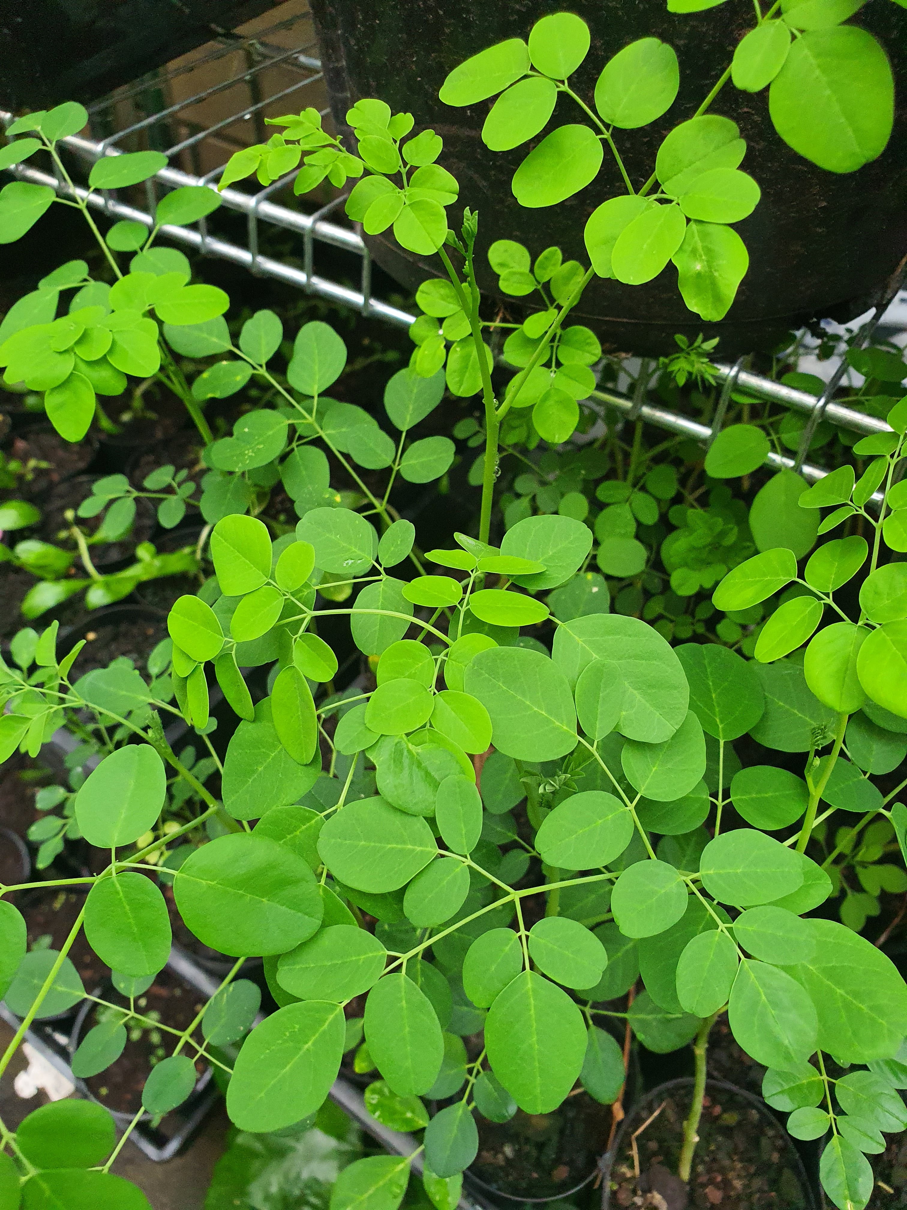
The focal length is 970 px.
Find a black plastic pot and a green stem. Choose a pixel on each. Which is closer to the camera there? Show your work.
Black plastic pot: pixel (171, 1122), depth ~ 43.2 cm
Green stem: pixel (486, 390), depth ~ 28.8 cm
Comparison: 28.8 < 43.2
Closer to the camera: green stem
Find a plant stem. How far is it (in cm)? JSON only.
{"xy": [697, 1099], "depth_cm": 33.6}
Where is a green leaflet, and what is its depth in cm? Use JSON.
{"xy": [535, 1042], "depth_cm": 22.5}
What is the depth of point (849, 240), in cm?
26.9
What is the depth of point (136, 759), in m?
0.25
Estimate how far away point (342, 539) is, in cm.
28.1
